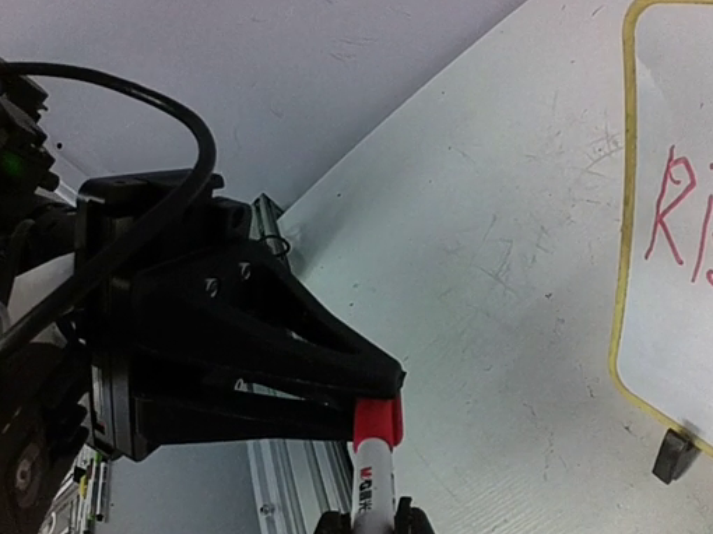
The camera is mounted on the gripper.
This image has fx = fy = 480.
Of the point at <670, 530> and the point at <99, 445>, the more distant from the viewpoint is the point at <670, 530>.
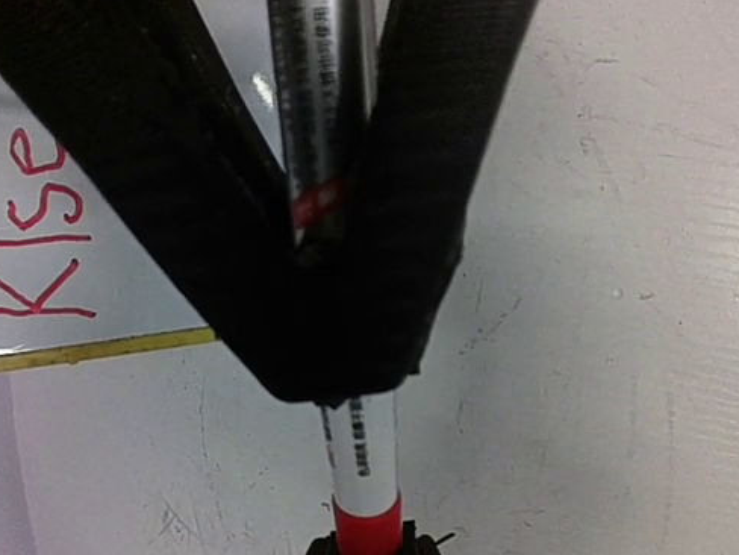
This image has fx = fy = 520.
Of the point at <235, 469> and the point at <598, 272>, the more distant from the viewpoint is the point at <235, 469>.
